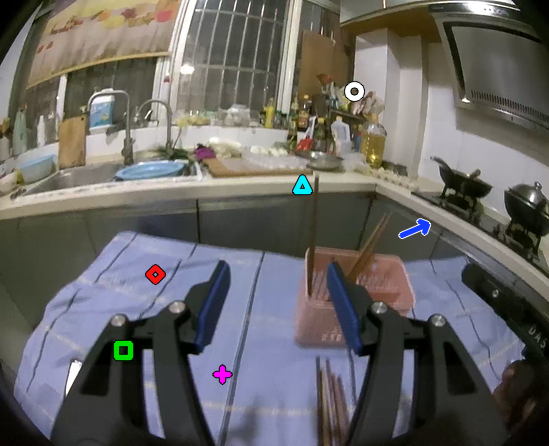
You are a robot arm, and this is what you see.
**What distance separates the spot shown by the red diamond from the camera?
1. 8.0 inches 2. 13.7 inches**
2. 13.7 inches

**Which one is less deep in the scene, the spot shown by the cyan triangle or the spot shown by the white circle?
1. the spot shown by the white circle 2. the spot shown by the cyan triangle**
2. the spot shown by the cyan triangle

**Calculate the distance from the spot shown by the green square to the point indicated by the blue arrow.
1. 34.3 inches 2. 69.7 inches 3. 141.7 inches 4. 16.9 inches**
1. 34.3 inches

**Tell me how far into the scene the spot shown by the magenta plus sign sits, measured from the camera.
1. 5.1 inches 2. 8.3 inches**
2. 8.3 inches

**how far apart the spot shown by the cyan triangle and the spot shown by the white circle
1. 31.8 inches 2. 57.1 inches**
1. 31.8 inches

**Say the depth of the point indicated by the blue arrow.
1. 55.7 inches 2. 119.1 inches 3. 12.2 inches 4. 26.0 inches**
4. 26.0 inches

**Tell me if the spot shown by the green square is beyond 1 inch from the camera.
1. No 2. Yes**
2. Yes

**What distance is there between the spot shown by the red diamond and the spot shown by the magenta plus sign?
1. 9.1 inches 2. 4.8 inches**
1. 9.1 inches

